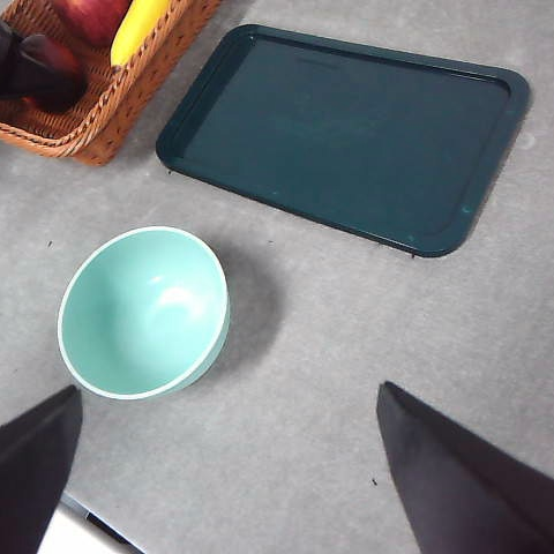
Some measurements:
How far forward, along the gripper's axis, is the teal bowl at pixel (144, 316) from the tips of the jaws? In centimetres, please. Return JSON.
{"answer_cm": 25.3}
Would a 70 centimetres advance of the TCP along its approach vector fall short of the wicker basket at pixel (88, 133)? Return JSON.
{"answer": false}
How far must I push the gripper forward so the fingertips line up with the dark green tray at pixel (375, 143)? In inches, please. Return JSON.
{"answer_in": 12.0}
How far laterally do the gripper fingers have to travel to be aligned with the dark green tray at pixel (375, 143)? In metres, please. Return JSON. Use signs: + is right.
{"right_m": 0.112}
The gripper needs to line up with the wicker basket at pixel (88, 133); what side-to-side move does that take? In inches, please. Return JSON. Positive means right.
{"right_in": -4.4}
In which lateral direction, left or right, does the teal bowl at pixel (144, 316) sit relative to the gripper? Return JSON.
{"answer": "left"}
